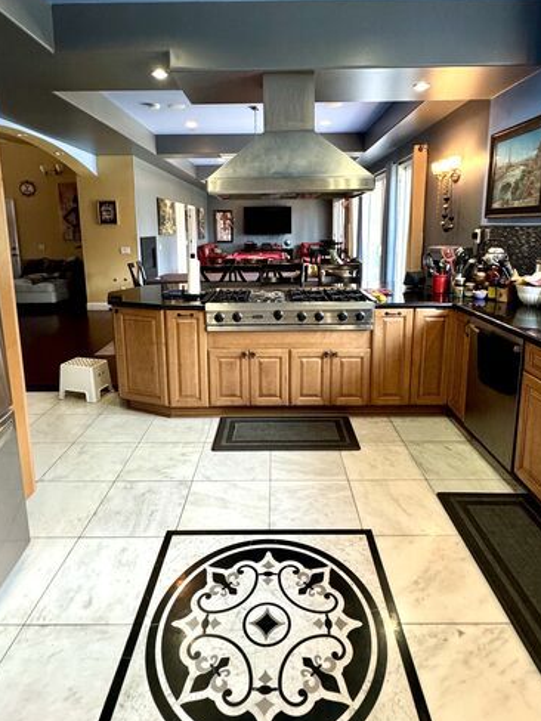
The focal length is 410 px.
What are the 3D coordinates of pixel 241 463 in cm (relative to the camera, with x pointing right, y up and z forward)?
(-18, -60, 269)

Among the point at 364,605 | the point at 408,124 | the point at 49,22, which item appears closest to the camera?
the point at 364,605

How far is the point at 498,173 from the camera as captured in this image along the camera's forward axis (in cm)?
320

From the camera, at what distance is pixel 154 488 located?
2468 millimetres

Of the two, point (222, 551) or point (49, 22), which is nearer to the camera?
point (222, 551)

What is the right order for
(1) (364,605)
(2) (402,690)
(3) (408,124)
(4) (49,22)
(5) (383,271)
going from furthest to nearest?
(5) (383,271) → (3) (408,124) → (4) (49,22) → (1) (364,605) → (2) (402,690)

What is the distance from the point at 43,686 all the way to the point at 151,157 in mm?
6948

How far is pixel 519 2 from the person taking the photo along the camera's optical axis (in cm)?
242

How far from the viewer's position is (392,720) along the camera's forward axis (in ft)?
4.58

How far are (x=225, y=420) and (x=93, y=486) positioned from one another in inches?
40.7

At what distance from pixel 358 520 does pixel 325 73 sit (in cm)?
291

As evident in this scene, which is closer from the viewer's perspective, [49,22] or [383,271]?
[49,22]

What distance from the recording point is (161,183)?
318 inches

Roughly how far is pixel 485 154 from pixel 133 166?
545cm

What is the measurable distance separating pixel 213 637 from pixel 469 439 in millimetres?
2068

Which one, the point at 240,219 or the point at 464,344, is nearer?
the point at 464,344

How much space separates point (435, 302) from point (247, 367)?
146cm

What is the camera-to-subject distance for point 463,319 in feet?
9.35

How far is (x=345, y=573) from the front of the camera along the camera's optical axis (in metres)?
1.88

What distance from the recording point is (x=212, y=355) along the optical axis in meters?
3.10

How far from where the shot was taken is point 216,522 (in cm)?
219

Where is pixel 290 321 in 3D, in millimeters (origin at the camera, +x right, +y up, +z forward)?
(148, 314, 2994)

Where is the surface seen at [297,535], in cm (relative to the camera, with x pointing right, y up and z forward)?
(13, -80, 209)
